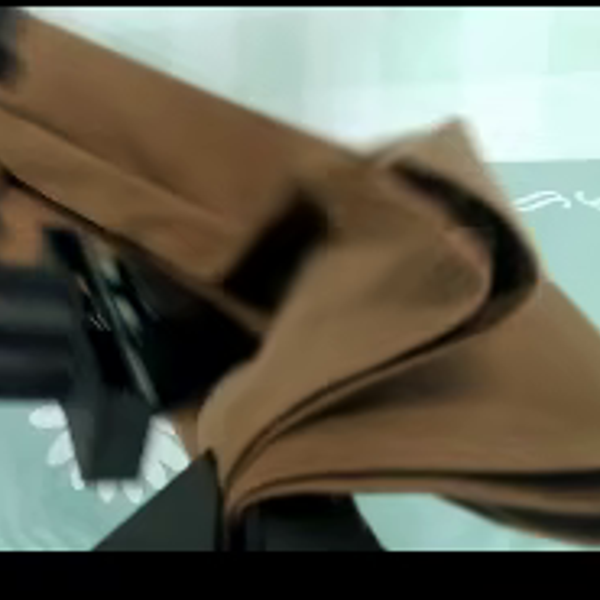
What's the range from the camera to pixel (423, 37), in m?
Approximately 0.388 meters.
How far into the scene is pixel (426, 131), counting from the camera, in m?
Approximately 0.389 meters.
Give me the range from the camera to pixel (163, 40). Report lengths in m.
Approximately 0.423 meters.
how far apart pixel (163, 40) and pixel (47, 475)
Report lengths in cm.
Approximately 27.1 centimeters.
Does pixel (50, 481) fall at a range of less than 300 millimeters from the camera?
No.
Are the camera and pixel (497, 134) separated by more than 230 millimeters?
Yes.
